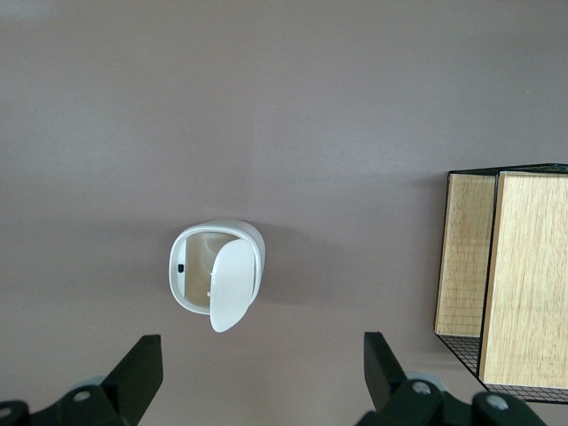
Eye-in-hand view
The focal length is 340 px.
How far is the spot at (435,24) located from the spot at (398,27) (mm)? 64 millimeters
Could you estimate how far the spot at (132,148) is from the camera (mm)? 621 millimeters
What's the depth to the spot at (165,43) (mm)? 601 millimeters
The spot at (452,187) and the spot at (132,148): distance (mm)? 574 millimeters
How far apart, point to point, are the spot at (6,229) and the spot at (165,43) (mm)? 461 millimeters
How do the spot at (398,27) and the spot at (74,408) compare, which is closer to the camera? the spot at (74,408)
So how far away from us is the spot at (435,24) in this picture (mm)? 585 millimeters
